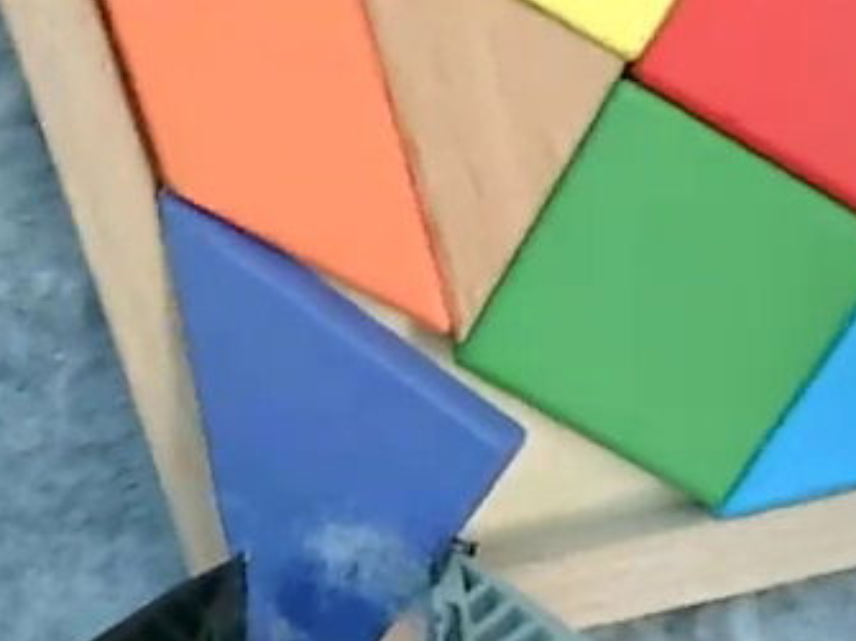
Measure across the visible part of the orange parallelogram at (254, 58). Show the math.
Actual size ≈ 2.6 cm
Endpoints: (137, 97), (370, 20)
Apparent size = √((370 - 137)² + (97 - 20)²) = 245 px
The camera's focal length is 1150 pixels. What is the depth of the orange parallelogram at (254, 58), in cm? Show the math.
Depth = focal length · actual size / apparent size = 1150 · 2.6 / 245 = 12.2 cm
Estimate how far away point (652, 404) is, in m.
0.130
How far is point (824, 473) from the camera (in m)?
0.131
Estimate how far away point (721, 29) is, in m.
0.118
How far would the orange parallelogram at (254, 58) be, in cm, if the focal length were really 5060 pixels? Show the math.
Depth = focal length · actual size / apparent size = 5060 · 2.6 / 245 = 53.7 cm
